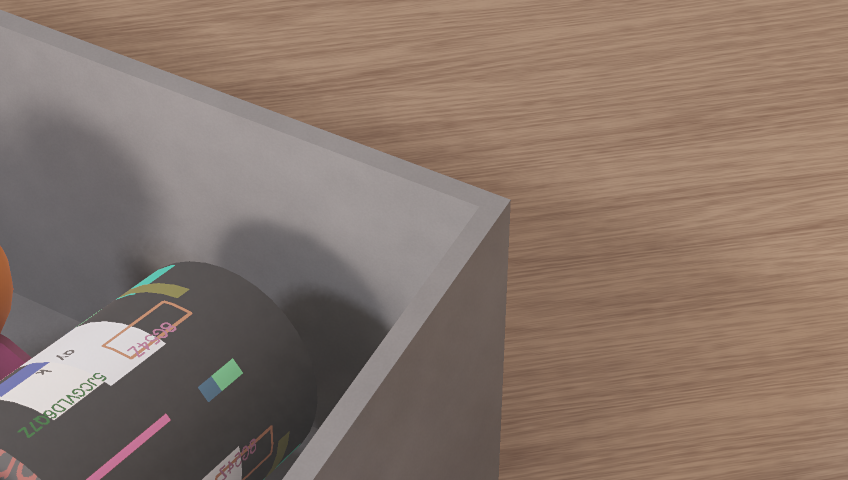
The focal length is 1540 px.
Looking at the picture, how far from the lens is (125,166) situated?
580 millimetres

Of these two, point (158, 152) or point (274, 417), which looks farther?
point (158, 152)

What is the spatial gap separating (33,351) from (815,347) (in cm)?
34.1

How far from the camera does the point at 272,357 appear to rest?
1.652 feet

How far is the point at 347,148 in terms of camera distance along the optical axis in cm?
51.3

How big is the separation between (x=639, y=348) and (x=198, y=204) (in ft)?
0.696

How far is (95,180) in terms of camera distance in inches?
23.49

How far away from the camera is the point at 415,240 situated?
522 millimetres

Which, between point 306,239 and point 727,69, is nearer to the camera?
point 306,239

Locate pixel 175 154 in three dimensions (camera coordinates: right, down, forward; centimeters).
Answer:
(-9.0, -3.1, 55.8)

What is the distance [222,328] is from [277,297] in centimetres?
9.3

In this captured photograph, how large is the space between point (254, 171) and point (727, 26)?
0.368 meters

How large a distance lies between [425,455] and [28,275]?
24.7 centimetres

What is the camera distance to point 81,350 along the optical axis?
474 millimetres

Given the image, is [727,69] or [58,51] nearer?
[58,51]

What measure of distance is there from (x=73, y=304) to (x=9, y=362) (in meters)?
0.123

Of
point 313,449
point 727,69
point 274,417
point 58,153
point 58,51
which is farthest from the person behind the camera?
point 727,69

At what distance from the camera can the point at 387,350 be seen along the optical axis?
45.4 cm

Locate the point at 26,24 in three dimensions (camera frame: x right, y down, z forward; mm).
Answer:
(-144, -78, 559)

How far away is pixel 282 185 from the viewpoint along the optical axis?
0.539m

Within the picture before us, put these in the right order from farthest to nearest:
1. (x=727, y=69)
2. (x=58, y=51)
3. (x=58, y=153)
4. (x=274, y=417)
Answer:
(x=727, y=69)
(x=58, y=153)
(x=58, y=51)
(x=274, y=417)

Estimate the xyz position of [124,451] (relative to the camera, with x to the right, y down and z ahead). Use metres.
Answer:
(-0.087, 0.062, 0.448)

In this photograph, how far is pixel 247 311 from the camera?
0.506 metres
